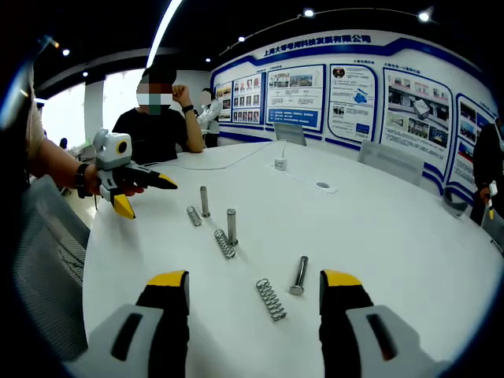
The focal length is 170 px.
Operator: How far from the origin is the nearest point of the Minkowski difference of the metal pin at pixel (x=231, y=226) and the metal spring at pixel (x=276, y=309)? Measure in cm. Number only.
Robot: 7
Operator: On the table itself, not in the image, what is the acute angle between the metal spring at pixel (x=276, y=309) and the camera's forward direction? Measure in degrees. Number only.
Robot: 22
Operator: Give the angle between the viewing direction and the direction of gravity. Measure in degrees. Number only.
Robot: 65
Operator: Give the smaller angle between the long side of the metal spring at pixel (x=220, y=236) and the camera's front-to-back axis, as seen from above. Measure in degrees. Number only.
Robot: 31
